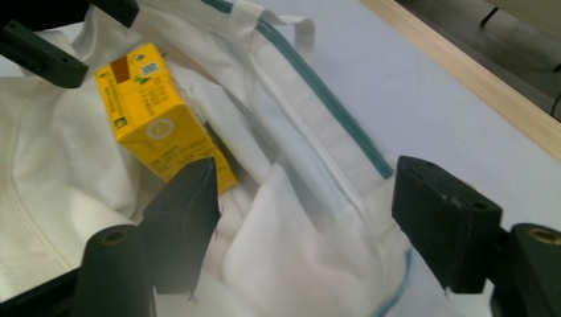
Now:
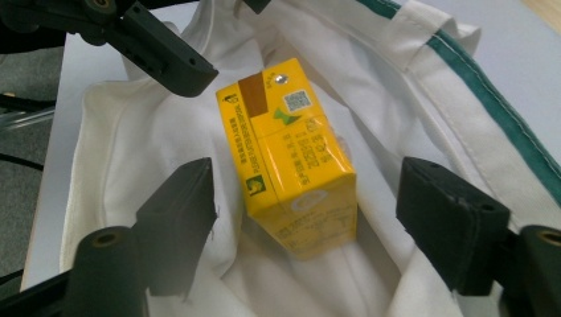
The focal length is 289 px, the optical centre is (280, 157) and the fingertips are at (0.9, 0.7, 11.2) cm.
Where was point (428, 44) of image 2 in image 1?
[256, 28]
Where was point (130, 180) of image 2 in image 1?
[35, 157]
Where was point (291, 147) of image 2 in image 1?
[144, 96]
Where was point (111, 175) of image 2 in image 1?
[18, 155]
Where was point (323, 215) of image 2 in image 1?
[187, 150]
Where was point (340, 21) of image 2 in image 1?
[201, 20]
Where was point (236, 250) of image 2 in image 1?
[135, 197]
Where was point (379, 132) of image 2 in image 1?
[243, 99]
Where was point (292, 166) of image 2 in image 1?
[144, 106]
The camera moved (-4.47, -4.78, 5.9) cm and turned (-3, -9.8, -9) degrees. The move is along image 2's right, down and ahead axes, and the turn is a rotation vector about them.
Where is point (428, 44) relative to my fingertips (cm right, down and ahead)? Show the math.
Match in image 1: (256, 28)
Lens distortion: small
With the camera's turn undone = (256, 28) rotated by (3, 9.8, 9) degrees = (328, 10)
Disparity in x = 328 − 428 = -100 px
Pixels from centre = 328 − 280 = 48 px
Depth = (focal length × move right − pixels from centre × move ahead) / disparity = (289 × (-4.47) − 48 × 5.9) / (-100) = (-1291.83 − 283.2) / (-100) = -1575.03 / (-100) = 15.8 cm
Right of the camera ≈ 8.2 cm
Down from the camera ≈ -6.3 cm
From the fingertips = (right, down, depth) − fingertips = (8.2, -6.3, 15.8) − (0.9, 0.7, 11.2) = (7.3, -7.0, 4.6) cm
Would closing now pinch that exact spot? no
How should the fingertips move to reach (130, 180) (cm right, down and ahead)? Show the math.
Match in image 1: (35, 157)
Lens distortion: small
With the camera's turn undone = (35, 157) rotated by (3, 9.8, 9) degrees = (113, 112)
Disparity in y = 112 − 180 = -68 px
Pixels from centre = 112 − 157 = -45 px
Depth = (focal length × move down − pixels from centre × move ahead) / disparity = (289 × (-4.78) − (-45) × 5.9) / (-68) = (-1381.42 − (-265.5)) / (-68) = -1115.92 / (-68) = 16.4 cm
Right of the camera = (x − centre x) × depth / focal length = (130 − 280) × 16.4 / 289 = -8.5 cm
Down from the camera = (y − centre y) × depth / focal length = (180 − 157) × 16.4 / 289 = 1.3 cm
From the fingertips = (right, down, depth) − fingertips = (-8.5, 1.3, 16.4) − (0.9, 0.7, 11.2) = (-9.4, 0.6, 5.2) cm
Would closing now pinch that exact spot? no
